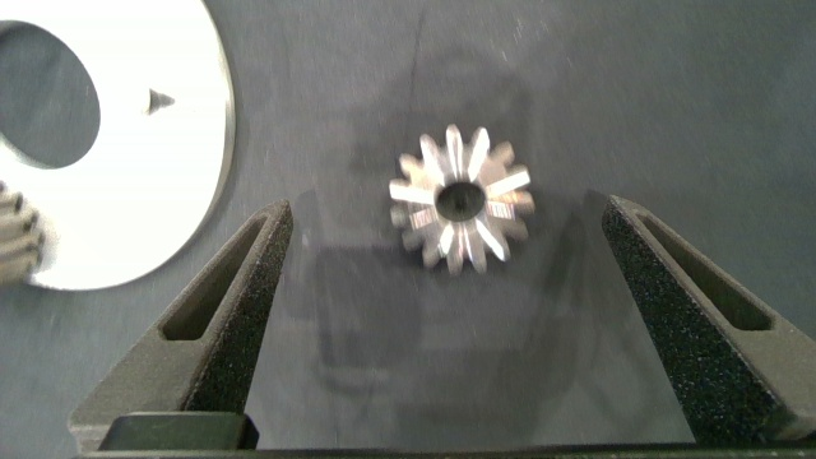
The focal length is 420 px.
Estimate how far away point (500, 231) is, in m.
0.128
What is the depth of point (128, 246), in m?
0.155
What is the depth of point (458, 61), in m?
0.133
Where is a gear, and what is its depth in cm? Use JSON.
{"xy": [463, 202], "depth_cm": 13.4}
